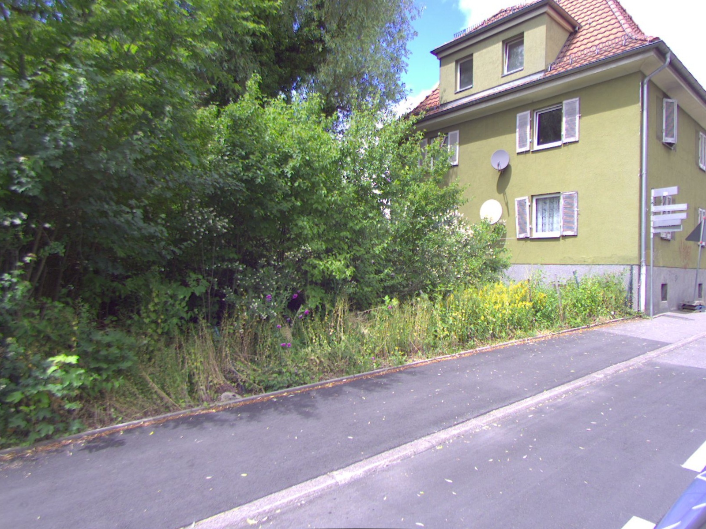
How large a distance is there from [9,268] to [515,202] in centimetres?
1377

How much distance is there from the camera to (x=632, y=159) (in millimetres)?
11909

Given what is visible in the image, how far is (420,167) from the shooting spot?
748cm

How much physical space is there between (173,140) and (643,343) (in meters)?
8.47

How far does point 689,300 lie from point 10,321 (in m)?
17.0

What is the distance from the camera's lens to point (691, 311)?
43.7ft

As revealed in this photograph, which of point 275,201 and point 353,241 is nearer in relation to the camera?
point 275,201

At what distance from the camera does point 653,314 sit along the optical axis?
11.8 meters

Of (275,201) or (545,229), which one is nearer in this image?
(275,201)

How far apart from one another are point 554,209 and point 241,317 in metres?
11.8

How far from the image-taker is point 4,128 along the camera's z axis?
3.62 metres

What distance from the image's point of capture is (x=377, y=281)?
25.4 feet

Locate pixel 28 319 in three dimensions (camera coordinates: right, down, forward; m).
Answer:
(-2.66, 0.44, 3.64)

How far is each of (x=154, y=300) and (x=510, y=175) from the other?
41.9 ft

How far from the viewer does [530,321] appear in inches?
343

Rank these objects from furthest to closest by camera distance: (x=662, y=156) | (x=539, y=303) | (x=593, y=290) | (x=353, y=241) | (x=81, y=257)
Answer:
1. (x=662, y=156)
2. (x=593, y=290)
3. (x=539, y=303)
4. (x=353, y=241)
5. (x=81, y=257)

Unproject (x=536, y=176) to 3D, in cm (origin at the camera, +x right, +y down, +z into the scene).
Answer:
(593, -271, 1401)

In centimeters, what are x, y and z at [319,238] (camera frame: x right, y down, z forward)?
(-57, -43, 749)

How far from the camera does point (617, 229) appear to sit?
12.2 m

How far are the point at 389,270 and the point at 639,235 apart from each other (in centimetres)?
870

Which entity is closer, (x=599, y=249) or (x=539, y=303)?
(x=539, y=303)

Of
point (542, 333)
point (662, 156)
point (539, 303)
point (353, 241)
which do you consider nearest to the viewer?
point (353, 241)

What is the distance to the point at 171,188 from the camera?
5.50 metres
